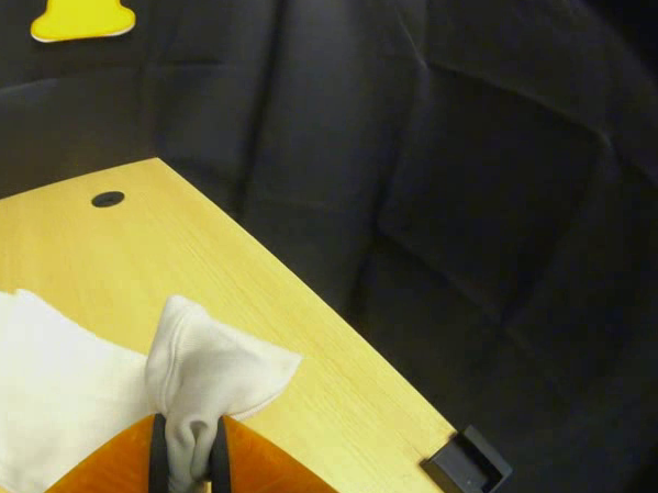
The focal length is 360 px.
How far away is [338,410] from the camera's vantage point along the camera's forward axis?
24.7 centimetres

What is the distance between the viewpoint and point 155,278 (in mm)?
327

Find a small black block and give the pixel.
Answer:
[467, 467]

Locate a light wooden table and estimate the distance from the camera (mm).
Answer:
(96, 251), 339 mm

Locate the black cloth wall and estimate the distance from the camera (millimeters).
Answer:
(414, 142), 548 millimeters

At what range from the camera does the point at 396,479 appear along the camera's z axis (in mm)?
204

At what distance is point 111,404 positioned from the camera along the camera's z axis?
193mm

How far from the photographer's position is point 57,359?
0.206 m

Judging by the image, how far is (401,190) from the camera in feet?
1.961

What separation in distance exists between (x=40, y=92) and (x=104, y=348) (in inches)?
18.17

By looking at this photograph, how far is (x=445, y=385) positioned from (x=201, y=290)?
20.55 inches

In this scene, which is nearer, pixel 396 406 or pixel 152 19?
pixel 396 406

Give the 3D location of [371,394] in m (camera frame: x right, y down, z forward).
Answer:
(0.044, 0.132, 0.267)

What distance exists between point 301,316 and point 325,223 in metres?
0.396

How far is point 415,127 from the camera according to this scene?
0.536m

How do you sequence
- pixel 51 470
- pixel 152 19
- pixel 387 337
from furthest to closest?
pixel 387 337 > pixel 152 19 > pixel 51 470

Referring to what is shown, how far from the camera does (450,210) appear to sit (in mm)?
543

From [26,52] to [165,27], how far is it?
0.759ft

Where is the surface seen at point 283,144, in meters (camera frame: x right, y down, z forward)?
(-0.075, -0.224, 0.659)
